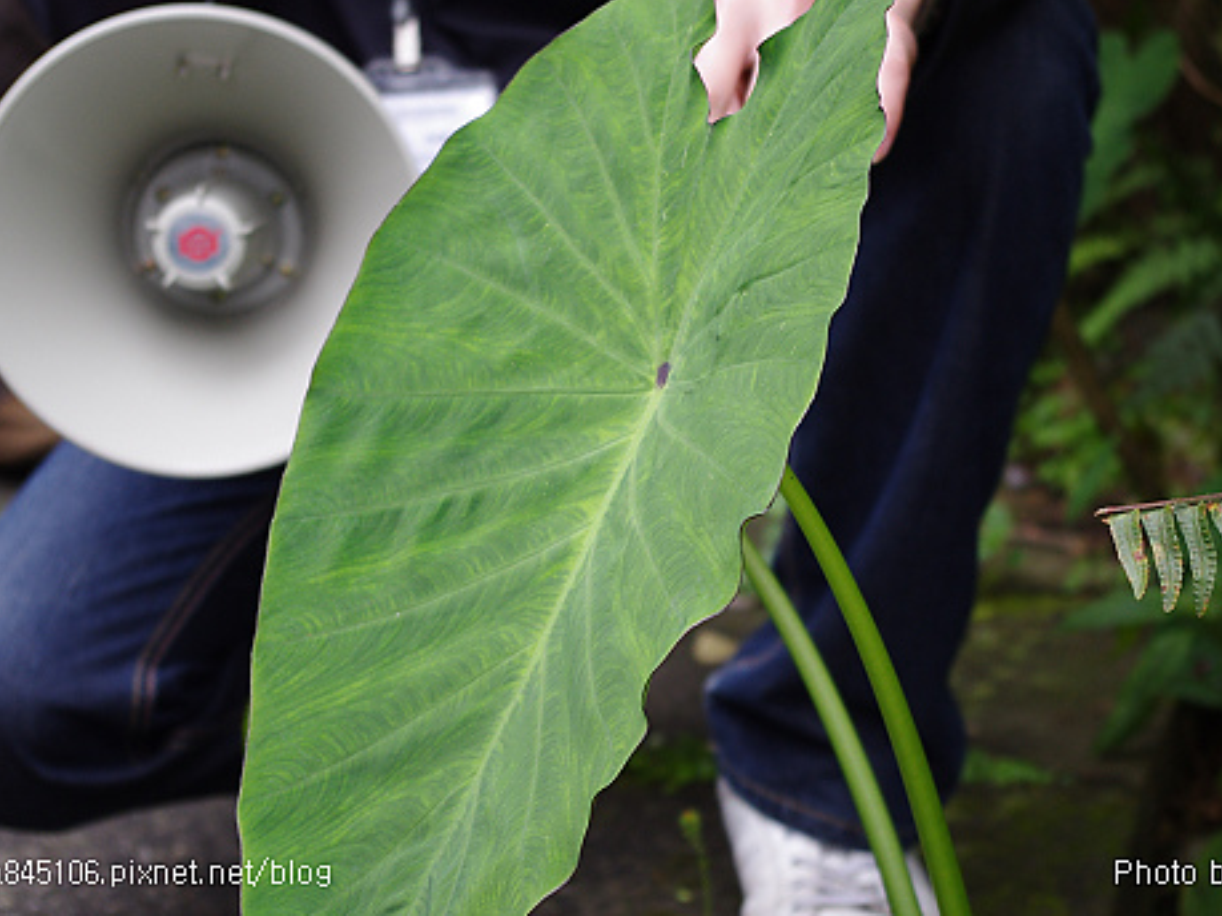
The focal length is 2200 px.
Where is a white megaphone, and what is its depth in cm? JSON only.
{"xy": [177, 230], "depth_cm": 108.7}
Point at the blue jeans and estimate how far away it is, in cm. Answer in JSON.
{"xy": [877, 451], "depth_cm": 111.5}
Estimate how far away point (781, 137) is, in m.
0.798
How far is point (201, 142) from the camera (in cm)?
111.2
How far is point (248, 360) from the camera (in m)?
1.101
